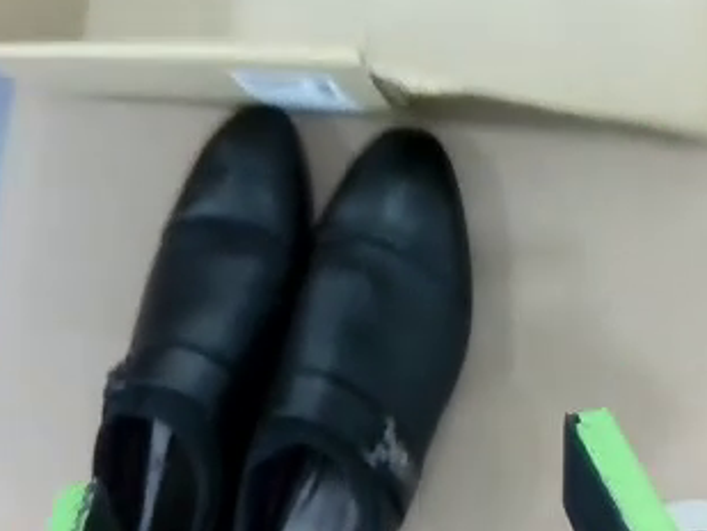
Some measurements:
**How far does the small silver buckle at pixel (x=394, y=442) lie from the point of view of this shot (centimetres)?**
The depth is 38 centimetres.

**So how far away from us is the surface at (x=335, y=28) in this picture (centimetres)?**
It's roughly 45 centimetres from the lens.

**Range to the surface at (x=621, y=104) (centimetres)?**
About 40 centimetres.

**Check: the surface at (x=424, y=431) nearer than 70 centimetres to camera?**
yes

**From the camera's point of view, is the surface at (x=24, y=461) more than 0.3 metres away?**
yes

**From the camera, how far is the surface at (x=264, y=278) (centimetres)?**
Its depth is about 41 centimetres.

